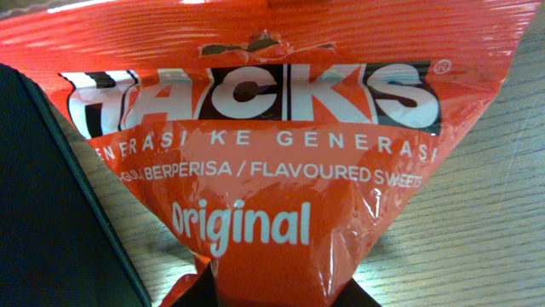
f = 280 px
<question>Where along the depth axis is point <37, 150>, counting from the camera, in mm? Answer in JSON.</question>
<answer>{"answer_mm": 101}</answer>
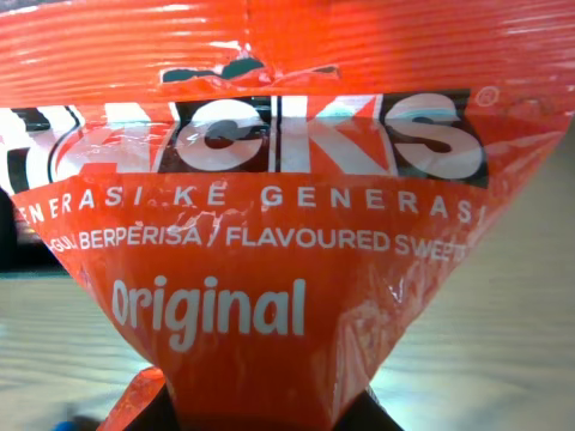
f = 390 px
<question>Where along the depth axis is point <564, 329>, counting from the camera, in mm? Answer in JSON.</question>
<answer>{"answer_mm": 270}</answer>
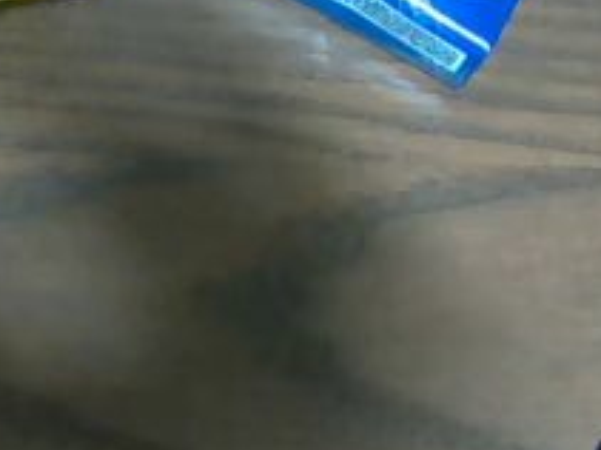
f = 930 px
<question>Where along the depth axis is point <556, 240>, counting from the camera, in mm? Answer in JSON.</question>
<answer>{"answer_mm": 226}</answer>
